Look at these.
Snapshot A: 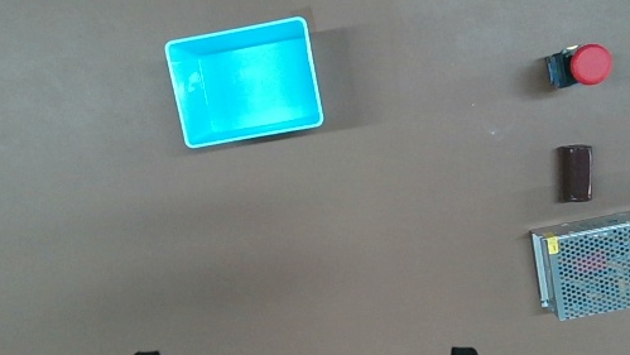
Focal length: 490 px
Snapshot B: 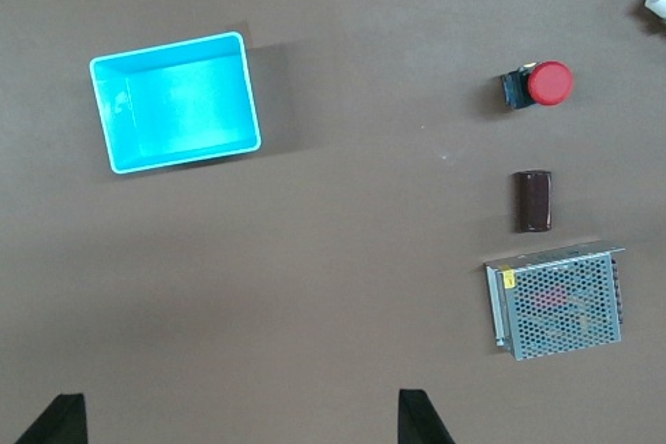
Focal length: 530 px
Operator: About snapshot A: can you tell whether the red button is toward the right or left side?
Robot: right
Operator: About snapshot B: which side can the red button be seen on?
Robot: right
